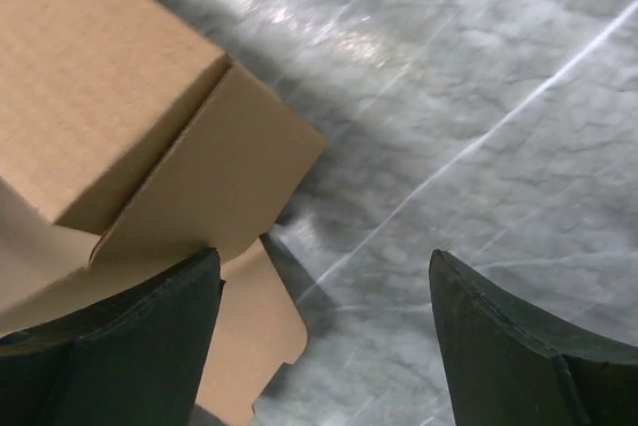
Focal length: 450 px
The lateral correction needed for the cardboard box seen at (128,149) is to the left.
The cardboard box is at a depth of 9.8 centimetres.
